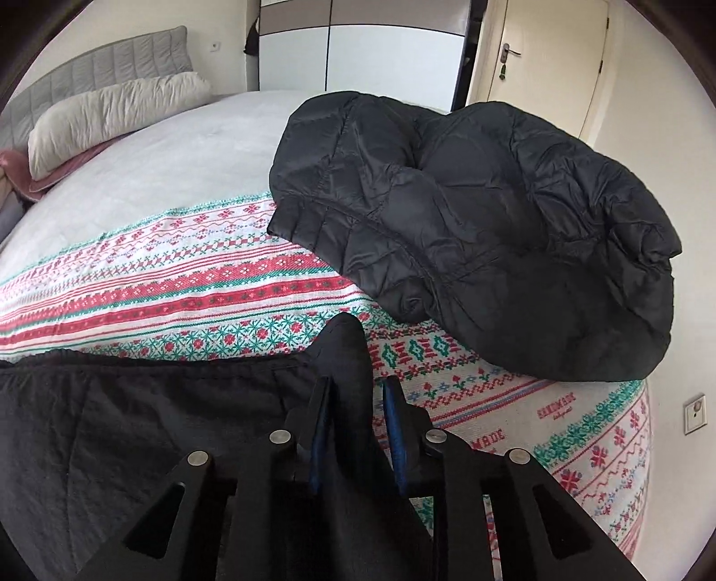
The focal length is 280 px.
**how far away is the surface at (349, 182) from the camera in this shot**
22.6 cm.

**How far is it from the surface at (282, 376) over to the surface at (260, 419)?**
2.7 cm.

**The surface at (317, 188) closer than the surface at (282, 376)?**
No.

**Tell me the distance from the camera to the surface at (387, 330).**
17.2 cm.

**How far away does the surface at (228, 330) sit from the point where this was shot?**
16.4 cm.

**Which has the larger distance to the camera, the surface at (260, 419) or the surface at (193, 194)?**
The surface at (193, 194).

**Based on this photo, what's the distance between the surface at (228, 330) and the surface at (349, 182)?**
16.0 cm.

